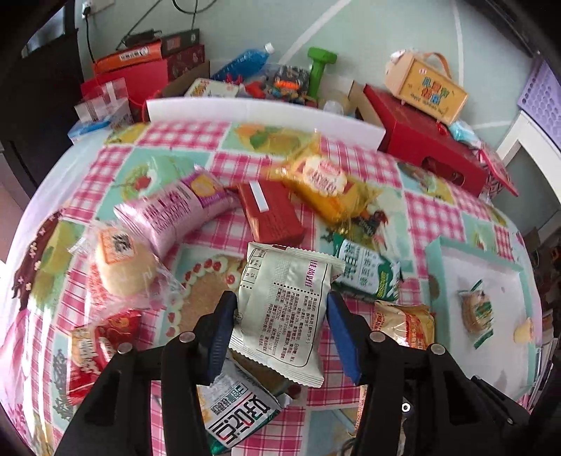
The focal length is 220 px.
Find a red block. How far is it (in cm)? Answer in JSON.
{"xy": [270, 210], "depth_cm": 18.1}
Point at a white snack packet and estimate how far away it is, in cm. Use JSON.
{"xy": [284, 302], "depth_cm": 11.2}
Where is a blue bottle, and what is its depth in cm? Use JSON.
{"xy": [242, 61], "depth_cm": 37.4}
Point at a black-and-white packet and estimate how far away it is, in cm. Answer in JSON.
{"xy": [235, 410], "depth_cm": 10.1}
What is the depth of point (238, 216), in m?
0.205
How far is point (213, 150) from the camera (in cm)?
23.7
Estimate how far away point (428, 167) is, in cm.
35.9
